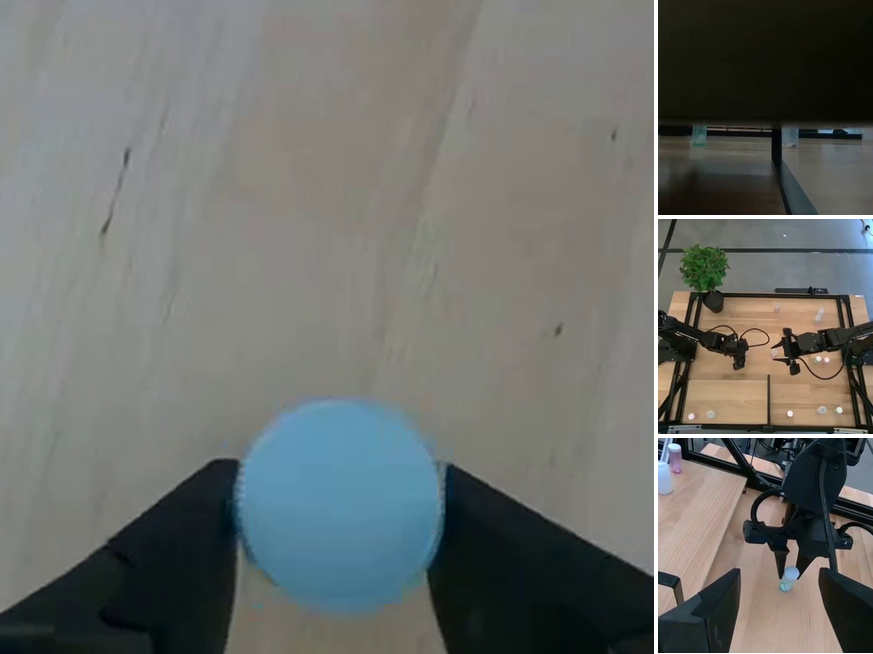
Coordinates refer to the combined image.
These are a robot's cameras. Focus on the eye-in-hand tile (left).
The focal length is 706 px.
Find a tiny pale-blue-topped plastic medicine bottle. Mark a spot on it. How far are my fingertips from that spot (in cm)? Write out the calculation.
Where the fingertips would meet: pixel (334, 500), depth ≈ 11.0 cm
Tiny pale-blue-topped plastic medicine bottle: pixel (342, 507), depth ≈ 9.2 cm
Forward = object depth - fingertip depth = 9.2 - 11.0 = -1.8 cm
Right of the fingertips ≈ -0.1 cm
Down from the fingertips ≈ -0.2 cm
Total distance = sqrt(forward^2 + right^2 + down^2) = sqrt((-1.8)^2 + (-0.1)^2 + (-0.2)^2) = 1.8 cm
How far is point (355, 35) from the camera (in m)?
0.163
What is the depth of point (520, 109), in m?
0.161
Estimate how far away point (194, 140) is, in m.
0.161
